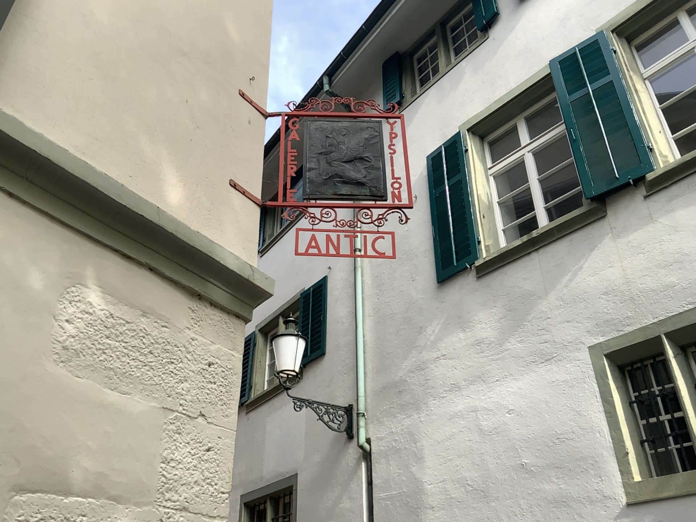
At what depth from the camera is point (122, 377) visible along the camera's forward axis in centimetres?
177

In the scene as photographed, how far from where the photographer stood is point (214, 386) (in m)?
2.09

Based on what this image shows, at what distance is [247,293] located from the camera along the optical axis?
234 cm

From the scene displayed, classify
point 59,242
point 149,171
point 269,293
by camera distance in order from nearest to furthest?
point 59,242, point 149,171, point 269,293

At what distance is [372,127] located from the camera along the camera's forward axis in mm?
2941

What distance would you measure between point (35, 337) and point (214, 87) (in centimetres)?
151

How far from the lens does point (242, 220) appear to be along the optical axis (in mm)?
2518

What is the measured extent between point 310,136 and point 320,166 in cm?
21

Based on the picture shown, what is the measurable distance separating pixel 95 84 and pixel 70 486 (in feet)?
4.39

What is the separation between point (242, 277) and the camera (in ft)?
7.56

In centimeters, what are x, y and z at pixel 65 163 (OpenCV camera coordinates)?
(-83, -30, 175)

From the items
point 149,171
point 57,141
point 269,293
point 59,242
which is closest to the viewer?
point 59,242

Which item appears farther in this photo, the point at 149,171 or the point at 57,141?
the point at 149,171

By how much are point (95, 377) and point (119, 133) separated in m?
0.89

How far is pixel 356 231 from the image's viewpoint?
261 cm

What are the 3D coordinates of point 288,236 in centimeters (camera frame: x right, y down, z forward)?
(-24, -11, 258)

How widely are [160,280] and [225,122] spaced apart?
957 millimetres

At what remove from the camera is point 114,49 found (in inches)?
86.3

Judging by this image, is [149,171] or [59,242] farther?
[149,171]

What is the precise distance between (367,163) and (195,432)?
147cm

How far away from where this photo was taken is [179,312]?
205 cm

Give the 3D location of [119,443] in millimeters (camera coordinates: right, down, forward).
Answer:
(-648, 529, 1692)

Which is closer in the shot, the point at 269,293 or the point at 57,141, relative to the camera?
the point at 57,141
